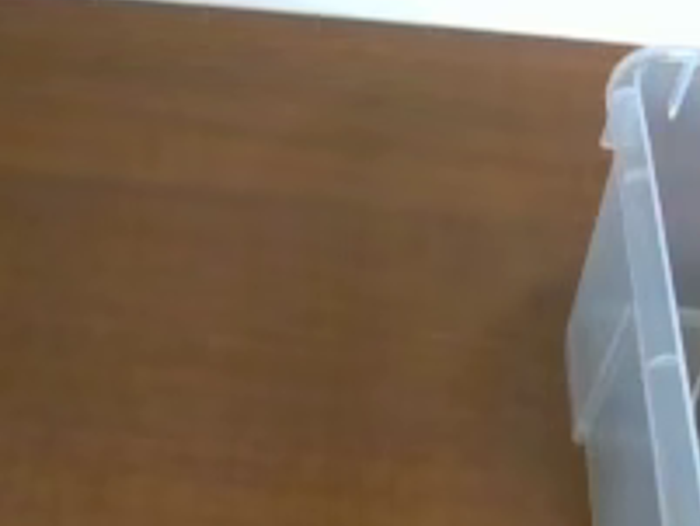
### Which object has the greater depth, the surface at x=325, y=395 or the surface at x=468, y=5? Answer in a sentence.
The surface at x=468, y=5, it's more distant.

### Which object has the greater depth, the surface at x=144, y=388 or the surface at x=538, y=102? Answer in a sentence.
The surface at x=538, y=102, it's more distant.

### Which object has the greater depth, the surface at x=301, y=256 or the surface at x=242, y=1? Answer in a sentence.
The surface at x=242, y=1, it's more distant.

